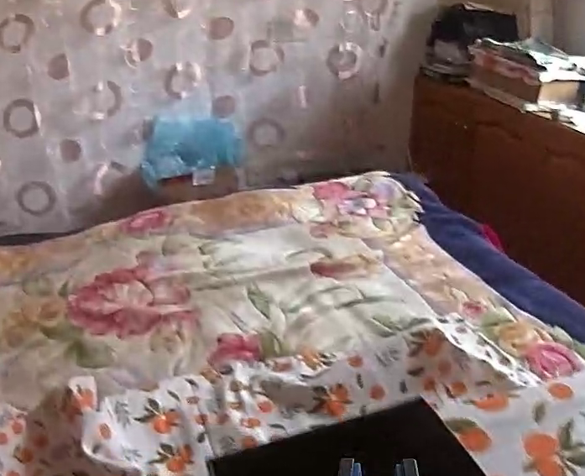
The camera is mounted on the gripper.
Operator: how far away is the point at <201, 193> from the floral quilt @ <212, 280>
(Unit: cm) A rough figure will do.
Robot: 79 centimetres or so.
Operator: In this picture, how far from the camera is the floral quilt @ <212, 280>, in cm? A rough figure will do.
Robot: Somewhere near 106 centimetres.
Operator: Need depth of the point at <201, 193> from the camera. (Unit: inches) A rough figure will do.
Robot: Close to 70 inches.
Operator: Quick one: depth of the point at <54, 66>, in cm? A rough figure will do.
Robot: I'd say 167 centimetres.
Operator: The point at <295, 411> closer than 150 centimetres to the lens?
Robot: Yep
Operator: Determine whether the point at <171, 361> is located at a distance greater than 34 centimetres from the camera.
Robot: Yep
